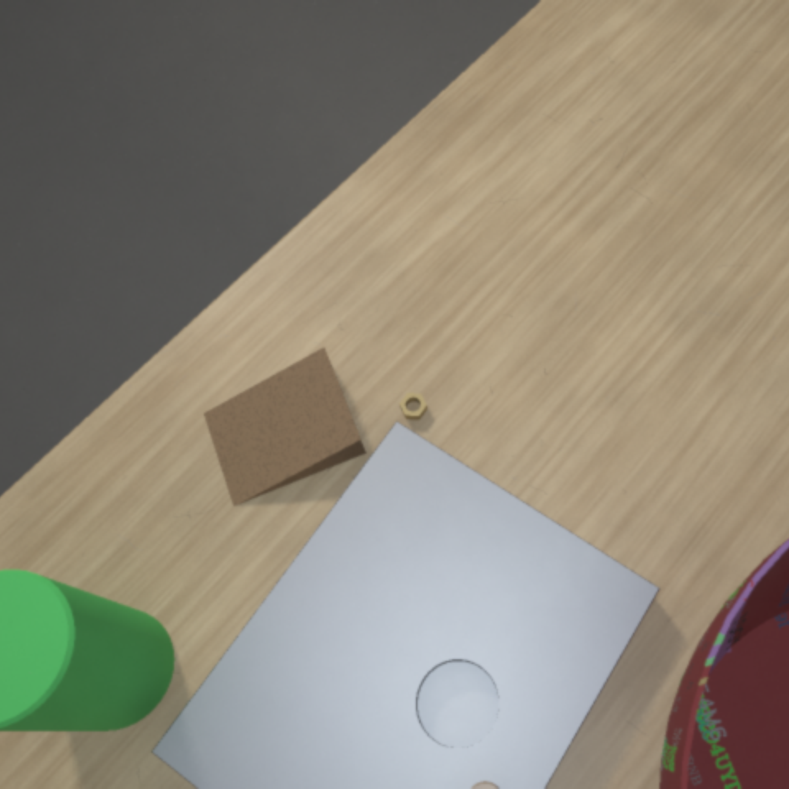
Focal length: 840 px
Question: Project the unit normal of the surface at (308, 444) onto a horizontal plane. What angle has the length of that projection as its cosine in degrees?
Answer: 73

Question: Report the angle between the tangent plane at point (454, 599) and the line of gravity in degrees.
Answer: 90

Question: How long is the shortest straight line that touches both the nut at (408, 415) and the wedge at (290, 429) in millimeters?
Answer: 19

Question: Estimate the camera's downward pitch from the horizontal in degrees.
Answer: 67

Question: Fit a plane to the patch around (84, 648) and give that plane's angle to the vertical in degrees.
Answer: 0

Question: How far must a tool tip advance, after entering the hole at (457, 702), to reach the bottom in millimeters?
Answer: 9

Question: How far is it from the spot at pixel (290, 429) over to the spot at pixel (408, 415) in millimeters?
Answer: 47

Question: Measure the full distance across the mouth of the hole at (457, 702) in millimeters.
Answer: 28

